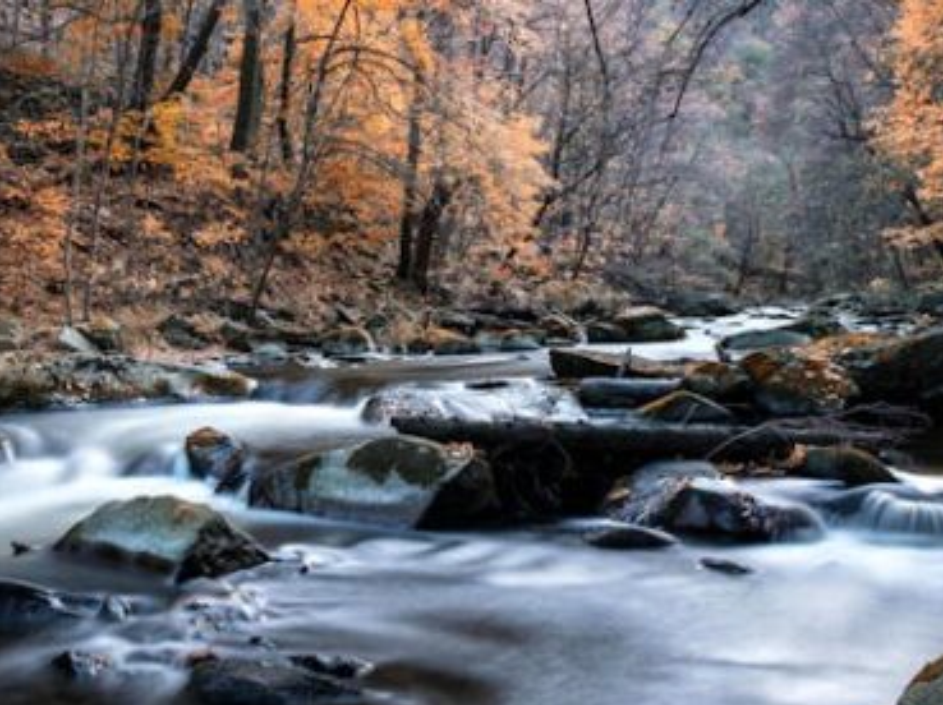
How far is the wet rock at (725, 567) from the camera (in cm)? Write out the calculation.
Opposite edges: (698, 560), (753, 573)
True size ≈ 36.7 cm
Apparent size = √((753 - 698)² + (573 - 560)²) = 57 px
Focal length ≈ 1050 px
Distance from the camera = focal length · true size / apparent size = 1050 · 36.7 / 57 = 676.1 cm
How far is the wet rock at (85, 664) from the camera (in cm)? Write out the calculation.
Opposite edges: (50, 664), (113, 664)
True size ≈ 30.6 cm
Apparent size = 113 - 50 = 63 px
Distance from the camera = focal length · true size / apparent size = 1050 · 30.6 / 63 = 510.0 cm
